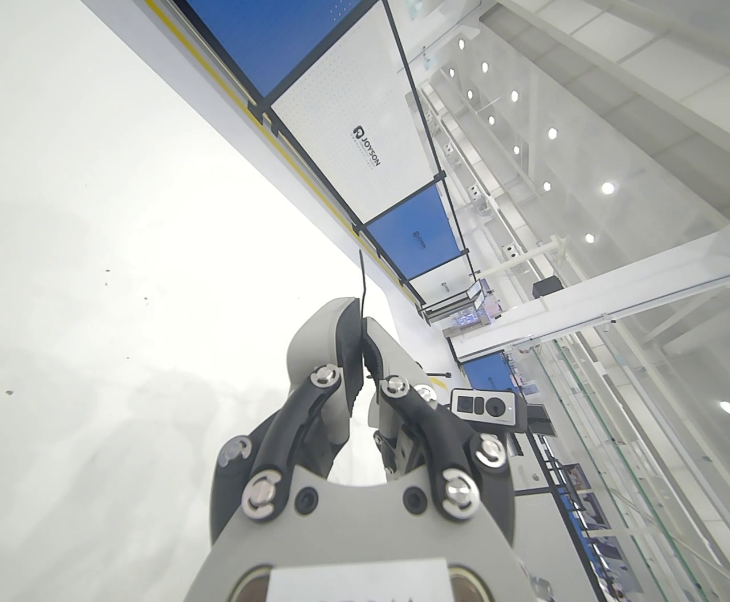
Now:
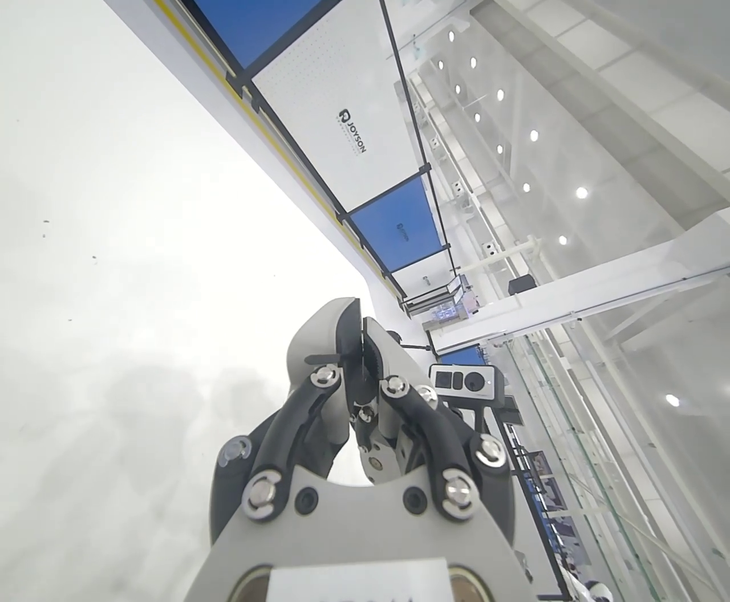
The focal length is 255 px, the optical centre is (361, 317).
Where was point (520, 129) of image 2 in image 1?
[538, 128]
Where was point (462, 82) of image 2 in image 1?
[475, 87]
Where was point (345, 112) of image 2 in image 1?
[359, 128]
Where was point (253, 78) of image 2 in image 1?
[272, 105]
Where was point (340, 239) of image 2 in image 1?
[357, 250]
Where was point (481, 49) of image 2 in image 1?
[492, 53]
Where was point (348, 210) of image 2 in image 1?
[364, 221]
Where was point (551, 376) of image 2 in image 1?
[585, 382]
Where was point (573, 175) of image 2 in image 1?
[597, 170]
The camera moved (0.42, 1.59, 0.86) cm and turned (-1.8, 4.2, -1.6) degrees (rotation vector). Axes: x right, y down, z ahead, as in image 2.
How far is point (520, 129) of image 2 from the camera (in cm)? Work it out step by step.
Same point in image 1: (538, 128)
Lens distortion: small
With the camera's turn undone = (538, 128) rotated by (1.8, -4.2, 1.6) degrees = (520, 129)
Parallax in x = 520 - 520 = 0 px, too small to triangulate
Depth by eye: about 409.0 cm
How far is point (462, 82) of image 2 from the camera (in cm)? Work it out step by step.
Same point in image 1: (475, 87)
Lens distortion: small
With the camera's turn undone = (475, 87) rotated by (1.8, -4.2, 1.6) degrees = (463, 83)
Parallax in x = 463 - 462 = 1 px, too small to triangulate
Depth by eye: about 480.5 cm
